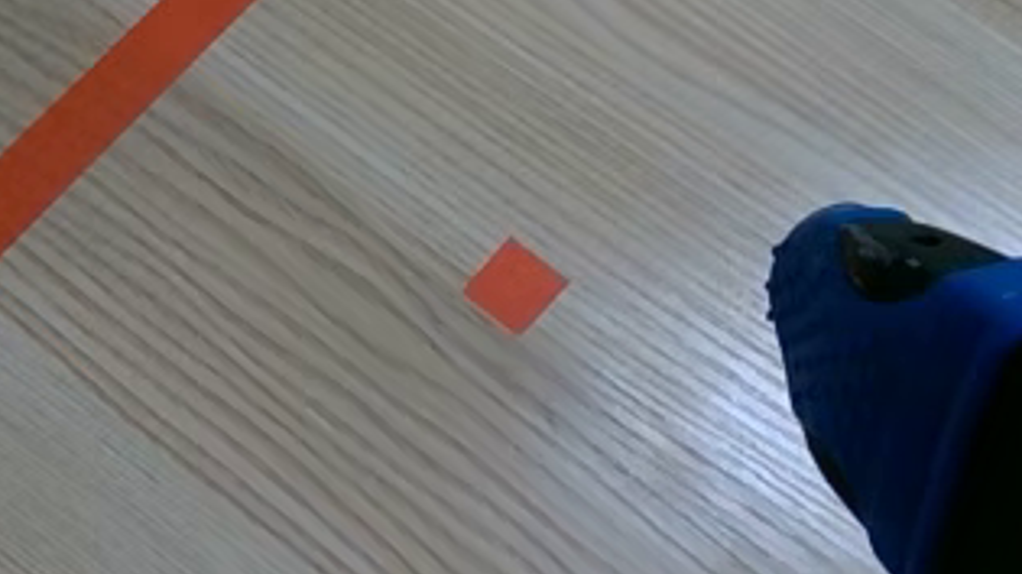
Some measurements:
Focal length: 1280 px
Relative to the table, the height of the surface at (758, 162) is 0 mm.
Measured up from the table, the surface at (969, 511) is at 213 mm.
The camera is 308 mm above the table.
